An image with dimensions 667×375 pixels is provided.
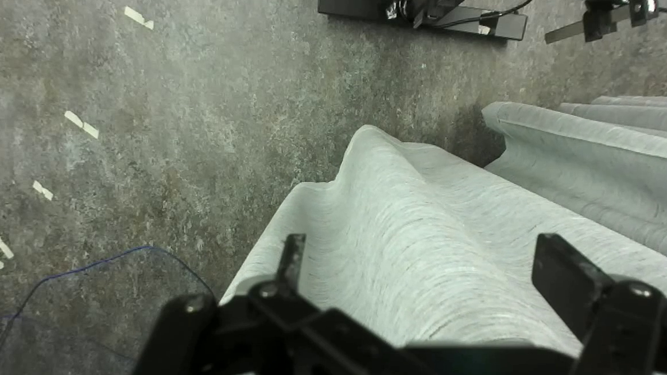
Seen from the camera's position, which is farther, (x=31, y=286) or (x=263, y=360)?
(x=31, y=286)

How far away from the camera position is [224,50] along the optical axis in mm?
1508

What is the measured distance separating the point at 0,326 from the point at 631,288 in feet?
7.338

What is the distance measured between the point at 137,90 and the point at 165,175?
0.321 meters

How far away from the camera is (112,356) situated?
5.713 ft

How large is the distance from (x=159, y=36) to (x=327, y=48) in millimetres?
596

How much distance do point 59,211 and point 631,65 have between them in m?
2.183

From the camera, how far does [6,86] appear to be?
1547mm

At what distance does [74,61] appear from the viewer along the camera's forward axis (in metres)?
1.525

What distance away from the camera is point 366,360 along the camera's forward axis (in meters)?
0.082

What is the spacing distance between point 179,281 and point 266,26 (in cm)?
103.2

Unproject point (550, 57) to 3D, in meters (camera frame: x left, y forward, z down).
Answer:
(-0.766, 1.492, -0.460)

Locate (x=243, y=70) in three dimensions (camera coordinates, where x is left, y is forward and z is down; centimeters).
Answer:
(32.2, 152.1, -42.1)

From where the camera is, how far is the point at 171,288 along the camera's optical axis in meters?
1.684

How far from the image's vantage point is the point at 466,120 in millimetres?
1541

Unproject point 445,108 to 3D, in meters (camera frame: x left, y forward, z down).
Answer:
(-0.408, 1.533, -0.289)

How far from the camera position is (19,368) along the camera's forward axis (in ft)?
5.789

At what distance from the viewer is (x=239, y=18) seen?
1.485m

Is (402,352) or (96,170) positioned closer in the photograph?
(402,352)

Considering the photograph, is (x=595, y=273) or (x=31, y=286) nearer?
(x=595, y=273)

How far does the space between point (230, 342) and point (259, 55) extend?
4.947ft

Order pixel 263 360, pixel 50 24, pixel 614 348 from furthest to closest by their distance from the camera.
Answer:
pixel 50 24 → pixel 263 360 → pixel 614 348

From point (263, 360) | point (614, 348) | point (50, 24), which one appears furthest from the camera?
point (50, 24)
